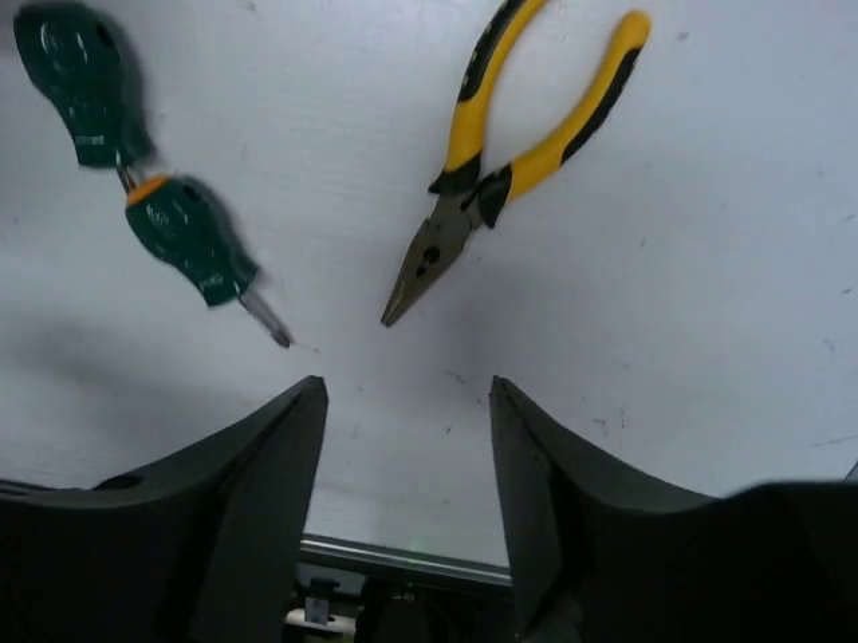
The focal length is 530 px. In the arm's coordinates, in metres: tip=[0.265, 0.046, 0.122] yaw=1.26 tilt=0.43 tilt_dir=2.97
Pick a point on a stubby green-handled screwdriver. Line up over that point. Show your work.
Stubby green-handled screwdriver: at (174, 221)
Going straight down, the gripper lands at: (430, 267)
Error right in the picture ≈ -0.106 m
Error up in the picture ≈ 0.025 m
Picture right, in the arm's axes = (cos(yaw), sin(yaw)) = (cos(1.26), sin(1.26)) = (0.306, 0.952)
Picture up, in the arm's axes = (-sin(yaw), cos(yaw)) = (-0.952, 0.306)
Move = error right · picture right + error up · picture up = -0.106 · (0.306, 0.952) + 0.025 · (-0.952, 0.306) = (-0.056, -0.093) m
New position = tip + move = (0.265, 0.046) + (-0.056, -0.093) = (0.209, -0.047) m
Distance to move = √((-0.056)² + (-0.093)²) = 0.109 m
Lined up already (within 0.02 m)? 0.109 ≥ 0.02, so no
